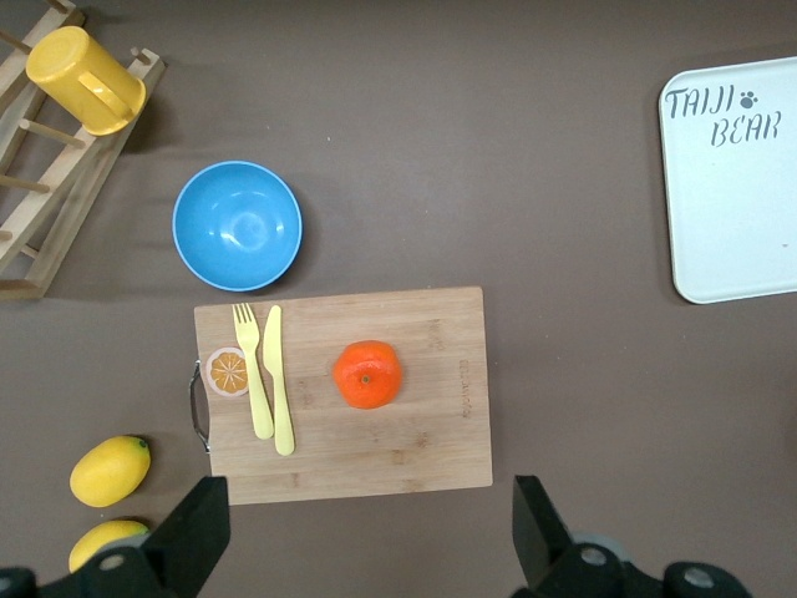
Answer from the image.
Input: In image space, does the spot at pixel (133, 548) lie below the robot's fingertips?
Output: Yes.
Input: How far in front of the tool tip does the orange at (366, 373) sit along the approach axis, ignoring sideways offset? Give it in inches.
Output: Looking down the gripper's axis, the fingertips are behind the orange at (366, 373) by 12.9 inches.
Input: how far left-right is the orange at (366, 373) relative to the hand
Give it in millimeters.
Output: Centering the tool tip on the orange at (366, 373) calls for a sideways translation of 27 millimeters left.
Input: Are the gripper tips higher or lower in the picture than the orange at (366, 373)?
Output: In the picture, the gripper tips appear lower than the orange at (366, 373).
